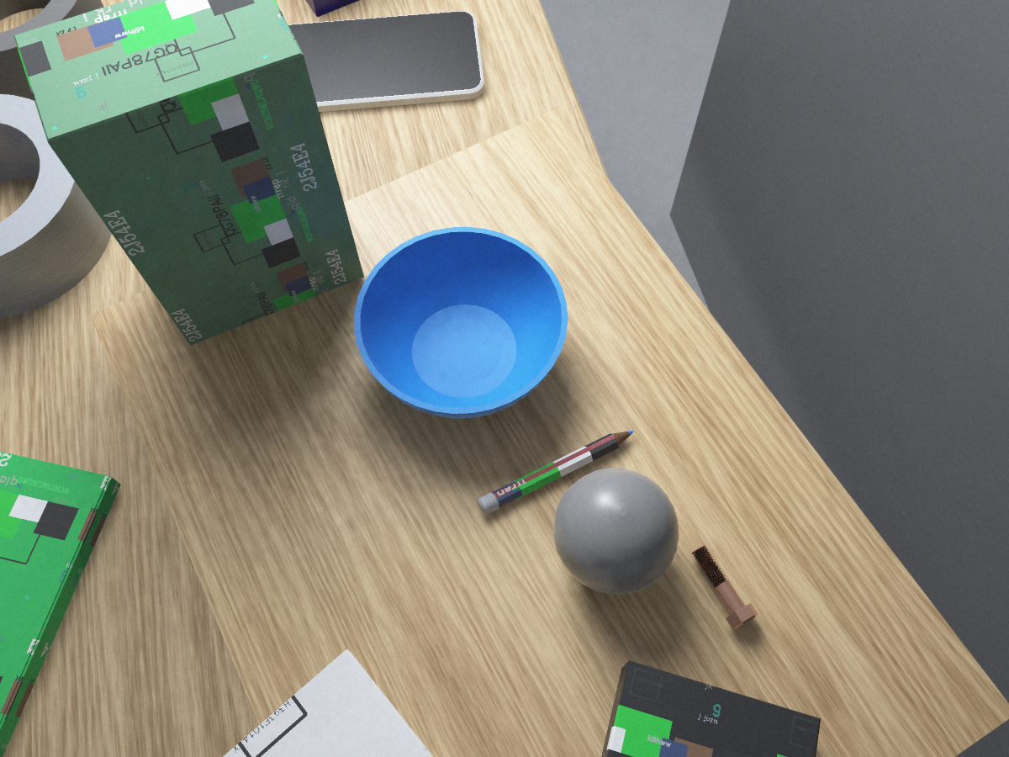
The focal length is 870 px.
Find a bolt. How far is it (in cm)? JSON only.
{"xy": [725, 590], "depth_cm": 40.5}
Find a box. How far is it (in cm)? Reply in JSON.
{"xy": [198, 152], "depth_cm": 36.0}
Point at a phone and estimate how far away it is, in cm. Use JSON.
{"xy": [392, 60], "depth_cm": 54.9}
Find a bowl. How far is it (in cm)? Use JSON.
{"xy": [461, 321], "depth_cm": 47.3}
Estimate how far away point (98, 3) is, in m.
0.545
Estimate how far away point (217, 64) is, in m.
0.339
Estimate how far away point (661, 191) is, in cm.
149.9
